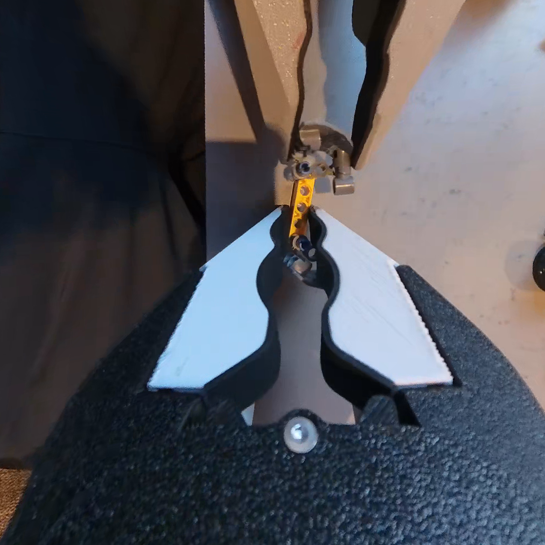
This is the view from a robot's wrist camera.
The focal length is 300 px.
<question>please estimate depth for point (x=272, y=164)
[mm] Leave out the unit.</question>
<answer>149</answer>
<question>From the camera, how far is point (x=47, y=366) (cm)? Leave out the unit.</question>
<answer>23.6</answer>
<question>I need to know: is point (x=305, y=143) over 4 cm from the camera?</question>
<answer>Yes</answer>
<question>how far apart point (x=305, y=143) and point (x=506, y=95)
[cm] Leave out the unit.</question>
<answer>14.6</answer>
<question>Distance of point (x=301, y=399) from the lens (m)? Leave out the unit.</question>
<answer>0.167</answer>
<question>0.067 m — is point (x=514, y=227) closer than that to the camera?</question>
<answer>No</answer>
